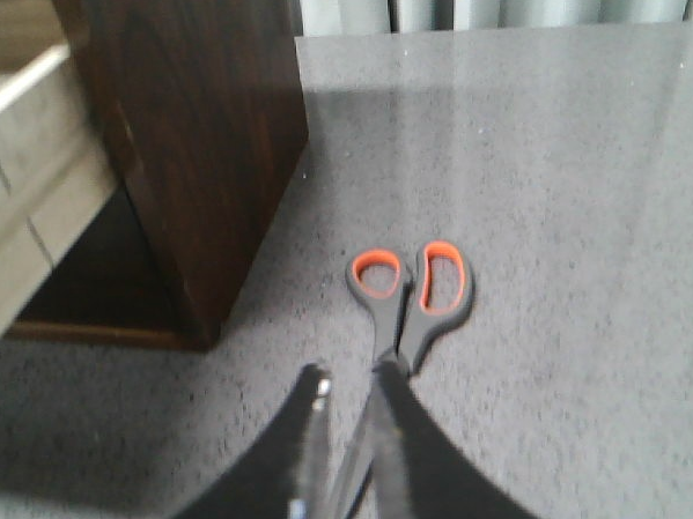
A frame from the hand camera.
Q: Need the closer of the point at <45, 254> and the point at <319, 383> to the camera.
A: the point at <319, 383>
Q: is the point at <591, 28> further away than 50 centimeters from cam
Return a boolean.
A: true
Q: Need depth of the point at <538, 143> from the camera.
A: 47.8 centimeters
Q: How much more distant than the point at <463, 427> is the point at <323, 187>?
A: 17.7 centimeters
